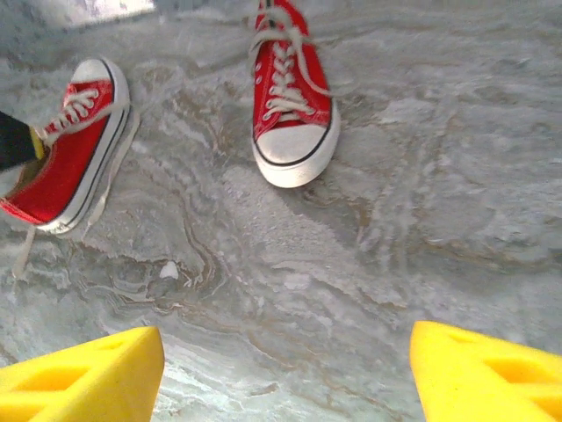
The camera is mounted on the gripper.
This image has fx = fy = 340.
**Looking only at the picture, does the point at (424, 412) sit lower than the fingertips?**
yes

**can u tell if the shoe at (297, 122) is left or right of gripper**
right

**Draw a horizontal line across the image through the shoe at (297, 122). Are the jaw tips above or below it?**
below

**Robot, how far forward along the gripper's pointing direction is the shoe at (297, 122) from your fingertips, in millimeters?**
roughly 270 mm

